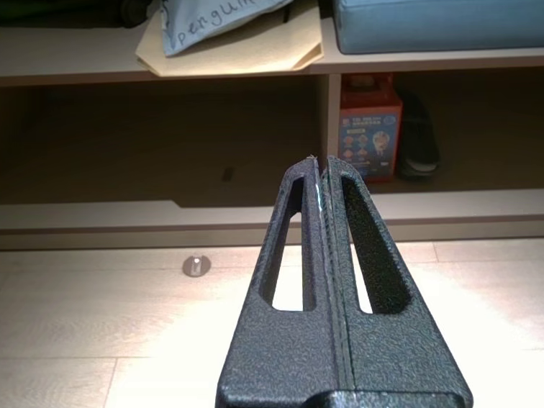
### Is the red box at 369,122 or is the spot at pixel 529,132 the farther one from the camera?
Probably the spot at pixel 529,132.

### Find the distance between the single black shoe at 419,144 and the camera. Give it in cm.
Depth: 100.9cm.

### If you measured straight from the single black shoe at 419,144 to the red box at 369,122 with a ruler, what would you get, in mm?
The distance is about 155mm.

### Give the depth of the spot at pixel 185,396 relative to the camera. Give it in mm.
799mm or so.

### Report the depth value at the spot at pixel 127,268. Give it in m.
Looks like 1.000m.

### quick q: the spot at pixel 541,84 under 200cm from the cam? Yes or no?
yes

